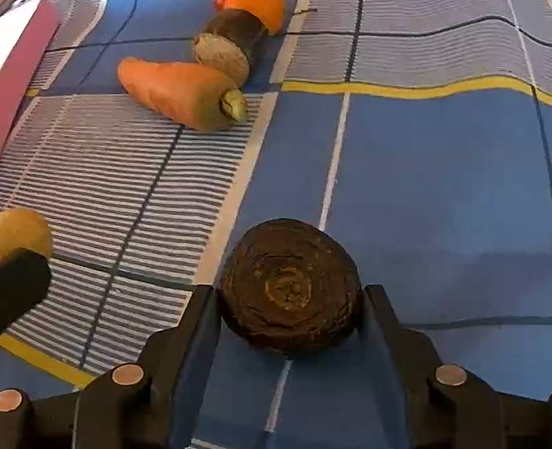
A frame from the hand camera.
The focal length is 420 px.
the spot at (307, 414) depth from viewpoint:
11.6 cm
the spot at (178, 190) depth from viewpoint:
17.5 cm
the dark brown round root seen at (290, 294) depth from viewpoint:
11.0 cm
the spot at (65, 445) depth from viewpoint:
6.6 cm
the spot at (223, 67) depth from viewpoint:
18.6 cm
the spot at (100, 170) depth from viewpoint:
19.3 cm
